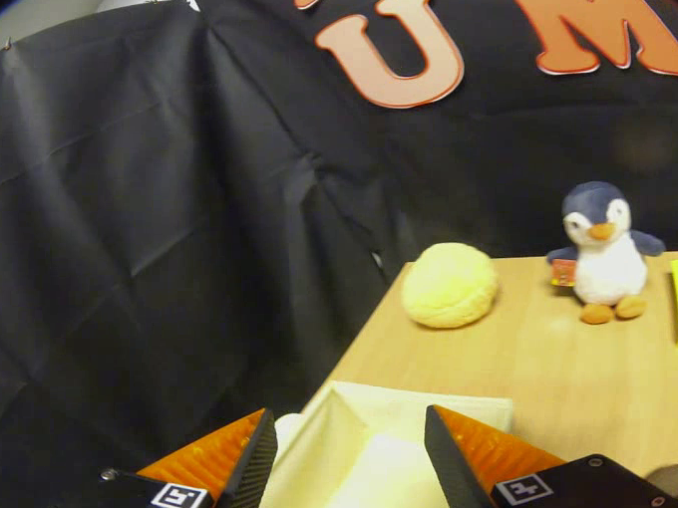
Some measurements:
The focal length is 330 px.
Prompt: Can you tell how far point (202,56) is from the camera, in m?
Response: 0.784 metres

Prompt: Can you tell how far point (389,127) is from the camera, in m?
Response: 0.753 metres

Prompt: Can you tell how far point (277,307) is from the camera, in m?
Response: 0.922 metres

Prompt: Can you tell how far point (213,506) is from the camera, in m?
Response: 0.059 metres

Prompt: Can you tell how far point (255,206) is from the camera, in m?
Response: 0.894 metres

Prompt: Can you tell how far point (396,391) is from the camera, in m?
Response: 0.280 metres

